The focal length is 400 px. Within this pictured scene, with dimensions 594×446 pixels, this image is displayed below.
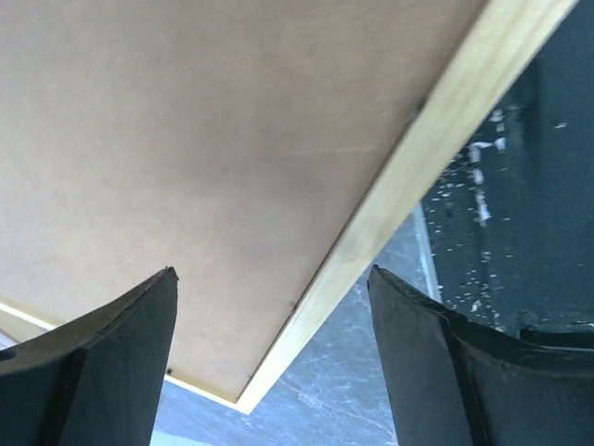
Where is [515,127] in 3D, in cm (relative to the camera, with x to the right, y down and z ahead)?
(6.6, -2.9, 12.4)

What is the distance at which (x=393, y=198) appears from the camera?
147 millimetres

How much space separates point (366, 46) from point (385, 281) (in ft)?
0.233

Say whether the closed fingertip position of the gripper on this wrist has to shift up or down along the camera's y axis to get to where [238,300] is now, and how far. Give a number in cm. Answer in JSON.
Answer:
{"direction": "down", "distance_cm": 2.9}

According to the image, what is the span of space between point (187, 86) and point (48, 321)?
1.069ft

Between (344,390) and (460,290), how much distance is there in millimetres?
155

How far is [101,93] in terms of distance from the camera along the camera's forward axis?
161mm

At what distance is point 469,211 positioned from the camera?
6.02 inches

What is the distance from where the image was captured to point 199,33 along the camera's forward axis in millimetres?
132

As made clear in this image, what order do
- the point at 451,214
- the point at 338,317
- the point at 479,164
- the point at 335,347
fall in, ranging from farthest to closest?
the point at 335,347, the point at 338,317, the point at 451,214, the point at 479,164

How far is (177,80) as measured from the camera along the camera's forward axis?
0.147 m

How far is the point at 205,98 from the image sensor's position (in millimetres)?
150

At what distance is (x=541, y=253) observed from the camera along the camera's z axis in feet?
0.504

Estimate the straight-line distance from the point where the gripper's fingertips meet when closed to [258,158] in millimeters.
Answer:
48

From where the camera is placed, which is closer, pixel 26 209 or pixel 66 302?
pixel 26 209

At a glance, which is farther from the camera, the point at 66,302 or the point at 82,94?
the point at 66,302

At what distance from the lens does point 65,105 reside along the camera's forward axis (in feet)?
0.563

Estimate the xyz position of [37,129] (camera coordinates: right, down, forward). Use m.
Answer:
(-0.126, -0.045, 0.189)

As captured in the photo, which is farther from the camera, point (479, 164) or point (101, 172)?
point (101, 172)

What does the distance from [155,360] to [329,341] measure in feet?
0.507

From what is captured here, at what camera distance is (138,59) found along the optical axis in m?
0.145

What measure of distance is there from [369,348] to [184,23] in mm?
200

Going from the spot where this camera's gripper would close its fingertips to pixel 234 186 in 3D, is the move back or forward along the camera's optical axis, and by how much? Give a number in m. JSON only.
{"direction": "forward", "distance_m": 0.030}

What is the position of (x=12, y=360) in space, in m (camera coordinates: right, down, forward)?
(-0.049, 0.023, 0.066)

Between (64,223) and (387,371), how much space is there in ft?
0.710

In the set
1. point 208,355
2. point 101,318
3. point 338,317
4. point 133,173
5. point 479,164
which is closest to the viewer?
point 101,318

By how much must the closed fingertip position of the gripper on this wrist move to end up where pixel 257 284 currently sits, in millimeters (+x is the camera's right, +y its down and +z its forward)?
(-14, 16, 81)
